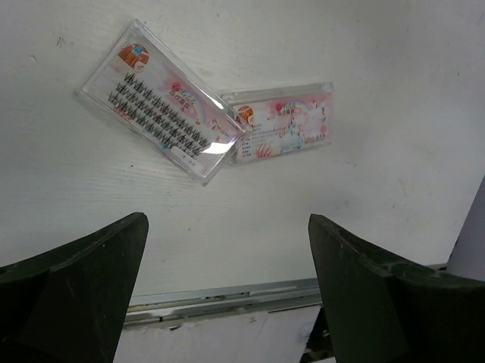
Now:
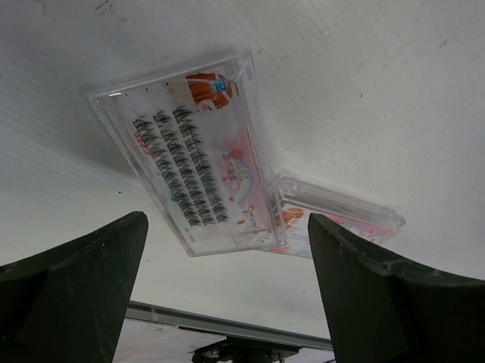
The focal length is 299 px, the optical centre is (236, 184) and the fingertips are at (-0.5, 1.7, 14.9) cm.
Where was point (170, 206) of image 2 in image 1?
[168, 154]
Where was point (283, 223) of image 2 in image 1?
[246, 124]
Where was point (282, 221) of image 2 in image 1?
[244, 122]
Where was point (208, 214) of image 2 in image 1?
[193, 145]
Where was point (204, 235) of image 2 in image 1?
[205, 166]
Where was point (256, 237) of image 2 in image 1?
[239, 149]
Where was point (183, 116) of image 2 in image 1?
[132, 80]
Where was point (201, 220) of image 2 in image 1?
[193, 153]
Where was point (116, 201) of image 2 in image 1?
[134, 173]
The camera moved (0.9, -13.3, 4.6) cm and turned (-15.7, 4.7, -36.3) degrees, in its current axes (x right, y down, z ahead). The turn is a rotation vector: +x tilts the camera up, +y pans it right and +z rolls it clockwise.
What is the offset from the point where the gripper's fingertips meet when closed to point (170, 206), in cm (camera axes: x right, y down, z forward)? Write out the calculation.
Match in image 1: (168, 154)
Lens distortion: small
With the camera's turn undone = (168, 154) rotated by (15.7, -4.7, 36.3) degrees = (198, 23)
Disparity in y = 23 - 206 = -183 px
Pixels from centre = 23 - 184 = -161 px
Depth = (focal length × move down - pixels from centre × move ahead) / disparity = (299 × (-13.3) - (-161) × 4.6) / (-183) = (-3976.7 - (-740.6)) / (-183) = -3236.1 / (-183) = 17.7 cm
Right of the camera = (x - centre x) × depth / focal length = (170 - 236) × 17.7 / 299 = -3.9 cm
Down from the camera = (y - centre y) × depth / focal length = (206 - 184) × 17.7 / 299 = 1.3 cm
From the fingertips = (right, down, depth) - fingertips = (-3.9, 1.3, 17.7) - (-0.5, 1.7, 14.9) = (-3.4, -0.4, 2.8) cm
If I closed now, would that point be between the fingertips? no
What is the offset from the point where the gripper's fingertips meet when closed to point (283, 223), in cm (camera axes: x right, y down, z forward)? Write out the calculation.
Match in image 1: (246, 124)
Lens distortion: small
With the camera's turn undone = (246, 124) rotated by (15.7, -4.7, 36.3) degrees = (286, 50)
Disparity in y = 50 - 223 = -173 px
Pixels from centre = 50 - 184 = -134 px
Depth = (focal length × move down - pixels from centre × move ahead) / disparity = (299 × (-13.3) - (-134) × 4.6) / (-173) = (-3976.7 - (-616.4)) / (-173) = -3360.3 / (-173) = 19.4 cm
Right of the camera = (x - centre x) × depth / focal length = (283 - 236) × 19.4 / 299 = 3.0 cm
Down from the camera = (y - centre y) × depth / focal length = (223 - 184) × 19.4 / 299 = 2.5 cm
From the fingertips = (right, down, depth) - fingertips = (3.0, 2.5, 19.4) - (-0.5, 1.7, 14.9) = (3.5, 0.8, 4.5) cm
If I closed now, would that point be between the fingertips? no
